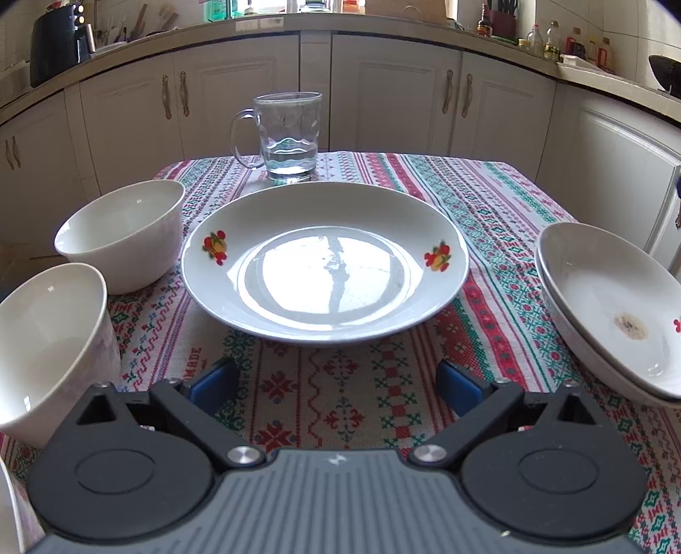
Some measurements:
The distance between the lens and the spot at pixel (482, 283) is 214 mm.
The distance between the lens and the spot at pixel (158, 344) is 167 mm.
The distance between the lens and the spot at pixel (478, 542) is 35 mm.
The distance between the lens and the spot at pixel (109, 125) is 737 mm.
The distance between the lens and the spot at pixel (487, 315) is 189 mm.
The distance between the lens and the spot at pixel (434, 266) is 200 mm.
